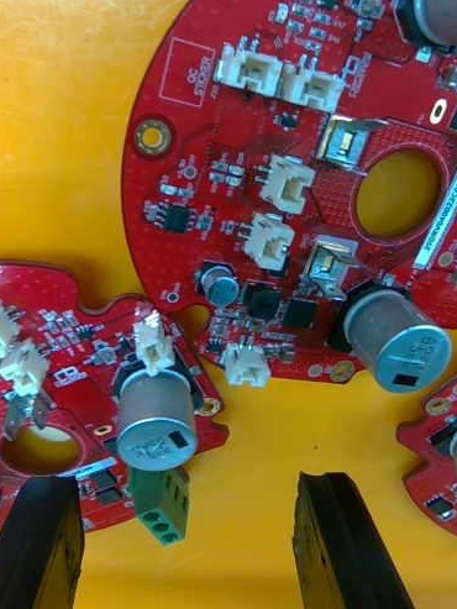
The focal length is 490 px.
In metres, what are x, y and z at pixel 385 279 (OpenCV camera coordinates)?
(0.033, -0.005, 0.106)

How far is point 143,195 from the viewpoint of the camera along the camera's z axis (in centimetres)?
8.5

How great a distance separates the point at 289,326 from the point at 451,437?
53 mm

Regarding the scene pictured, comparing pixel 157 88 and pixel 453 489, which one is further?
pixel 453 489

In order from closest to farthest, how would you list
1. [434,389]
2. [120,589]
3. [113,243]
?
1. [113,243]
2. [434,389]
3. [120,589]

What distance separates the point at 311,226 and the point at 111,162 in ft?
0.134

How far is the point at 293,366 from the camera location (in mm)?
112

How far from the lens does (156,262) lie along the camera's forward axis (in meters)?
0.092

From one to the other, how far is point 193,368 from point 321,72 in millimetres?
65

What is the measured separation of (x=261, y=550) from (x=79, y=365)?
8.6cm

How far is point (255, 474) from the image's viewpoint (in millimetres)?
135

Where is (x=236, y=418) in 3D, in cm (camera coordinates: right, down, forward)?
(0.2, 2.8, 12.4)

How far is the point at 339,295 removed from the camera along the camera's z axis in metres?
0.096

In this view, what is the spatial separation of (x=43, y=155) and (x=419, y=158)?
2.89 inches

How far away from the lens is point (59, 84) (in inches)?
3.31

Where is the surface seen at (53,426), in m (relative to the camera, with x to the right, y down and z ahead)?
(-0.041, 0.029, 0.114)

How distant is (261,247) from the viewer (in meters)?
0.087

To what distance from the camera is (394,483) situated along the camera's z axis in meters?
0.142

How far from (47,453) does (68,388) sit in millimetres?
25

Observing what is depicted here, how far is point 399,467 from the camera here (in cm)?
13.9

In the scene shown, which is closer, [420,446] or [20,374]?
[20,374]

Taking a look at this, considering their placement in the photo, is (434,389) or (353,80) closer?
(353,80)

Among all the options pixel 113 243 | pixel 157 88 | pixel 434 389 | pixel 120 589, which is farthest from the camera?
pixel 120 589
